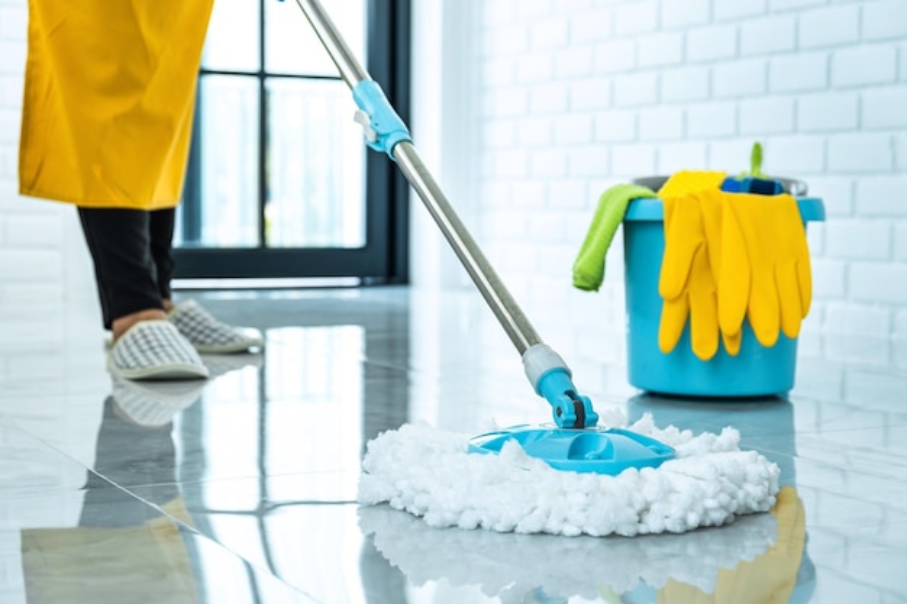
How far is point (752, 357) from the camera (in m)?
2.52
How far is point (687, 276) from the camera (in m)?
2.47
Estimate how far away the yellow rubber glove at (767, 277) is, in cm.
245.8
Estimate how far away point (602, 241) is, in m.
2.52
